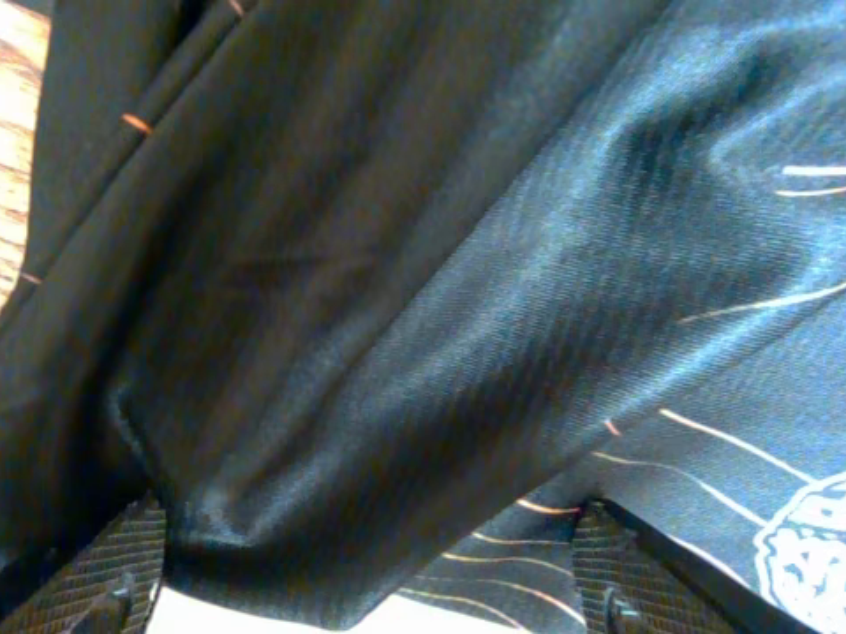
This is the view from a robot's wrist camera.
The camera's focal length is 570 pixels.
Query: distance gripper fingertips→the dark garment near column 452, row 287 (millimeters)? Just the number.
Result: 42
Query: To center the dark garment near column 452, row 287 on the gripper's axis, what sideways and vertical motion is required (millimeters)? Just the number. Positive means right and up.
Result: 12, 40
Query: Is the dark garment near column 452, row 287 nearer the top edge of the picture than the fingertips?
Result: yes
